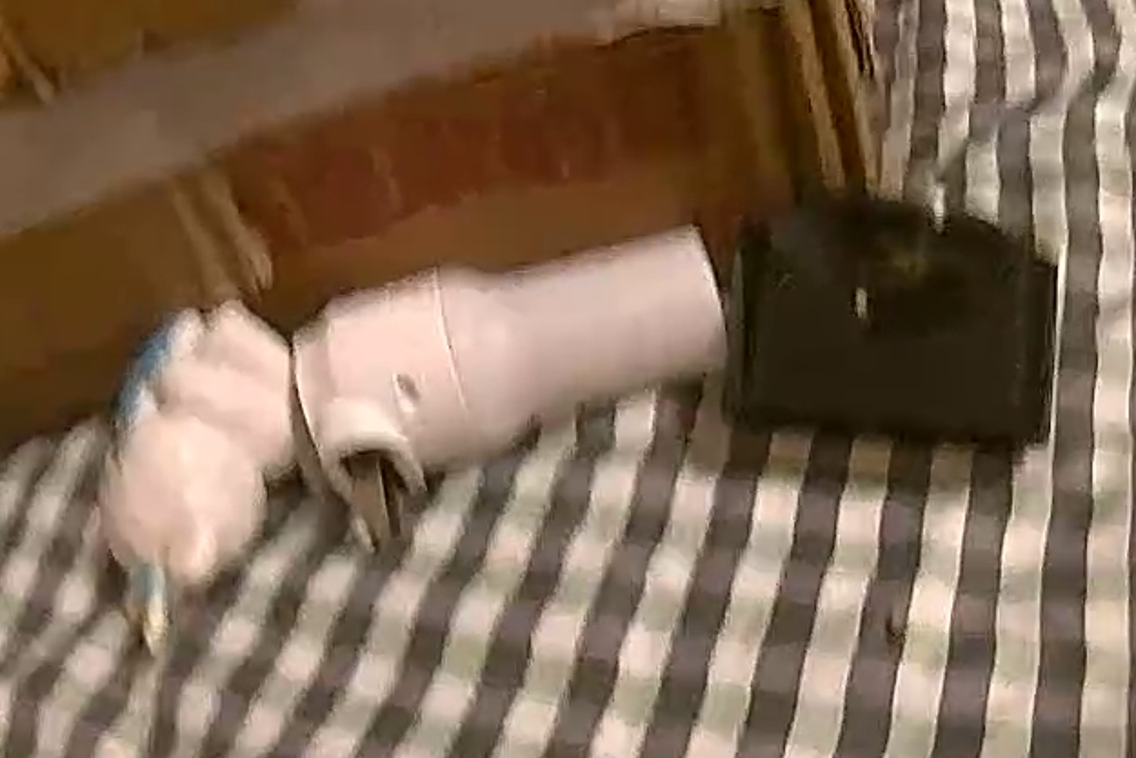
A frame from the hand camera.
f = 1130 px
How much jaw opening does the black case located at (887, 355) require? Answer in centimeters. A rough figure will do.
5 centimeters wide.
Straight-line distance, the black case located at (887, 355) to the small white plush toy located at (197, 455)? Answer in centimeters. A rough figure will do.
They're about 15 centimeters apart.
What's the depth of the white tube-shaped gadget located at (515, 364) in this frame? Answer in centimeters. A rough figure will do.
Roughly 25 centimeters.
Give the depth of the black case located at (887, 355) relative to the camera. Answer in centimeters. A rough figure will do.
Close to 23 centimeters.
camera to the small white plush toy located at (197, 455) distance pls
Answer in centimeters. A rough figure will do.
Looks like 24 centimeters.
